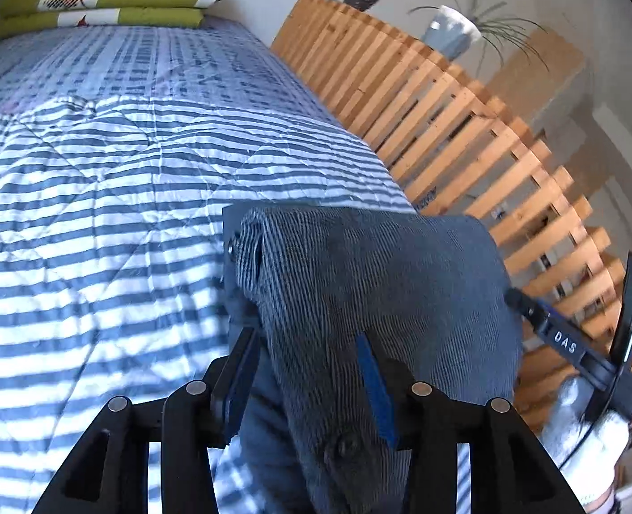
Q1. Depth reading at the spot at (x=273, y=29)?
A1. The camera sees the spot at (x=273, y=29) at a depth of 0.802 m.

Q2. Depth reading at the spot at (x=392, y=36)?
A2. The camera sees the spot at (x=392, y=36) at a depth of 0.409 m.

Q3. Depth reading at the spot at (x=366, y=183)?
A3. The camera sees the spot at (x=366, y=183) at a depth of 0.418 m.

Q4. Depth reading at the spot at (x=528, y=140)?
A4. The camera sees the spot at (x=528, y=140) at a depth of 0.274 m.

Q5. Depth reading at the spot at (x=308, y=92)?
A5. The camera sees the spot at (x=308, y=92) at a depth of 0.612 m.

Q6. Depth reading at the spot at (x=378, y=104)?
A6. The camera sees the spot at (x=378, y=104) at a depth of 0.470 m.

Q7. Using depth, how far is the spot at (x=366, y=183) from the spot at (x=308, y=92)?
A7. The distance of the spot at (x=366, y=183) from the spot at (x=308, y=92) is about 0.374 m.

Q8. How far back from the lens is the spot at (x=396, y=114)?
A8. The scene depth at the spot at (x=396, y=114) is 0.443 m.

